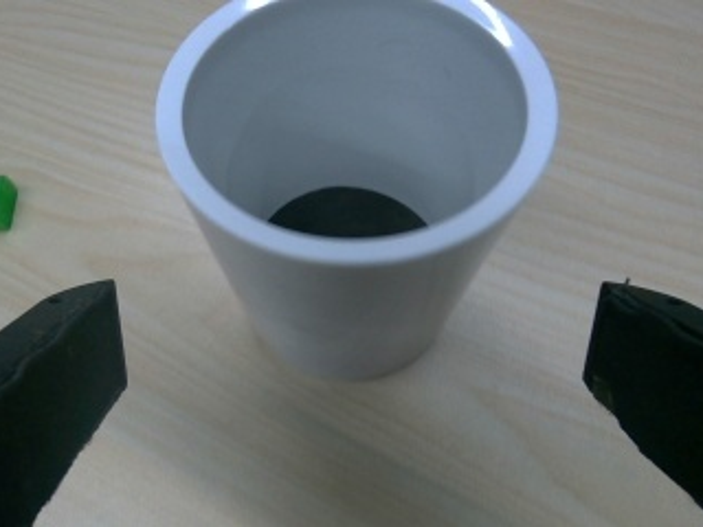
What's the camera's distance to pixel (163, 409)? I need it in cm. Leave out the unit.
16.4

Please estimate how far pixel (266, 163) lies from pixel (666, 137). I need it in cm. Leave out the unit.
18.4

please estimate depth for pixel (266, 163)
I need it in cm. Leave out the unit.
15.9

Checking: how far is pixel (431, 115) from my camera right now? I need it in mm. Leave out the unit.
148

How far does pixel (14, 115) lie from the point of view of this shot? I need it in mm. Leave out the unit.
226

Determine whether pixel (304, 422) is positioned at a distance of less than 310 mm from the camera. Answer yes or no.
yes

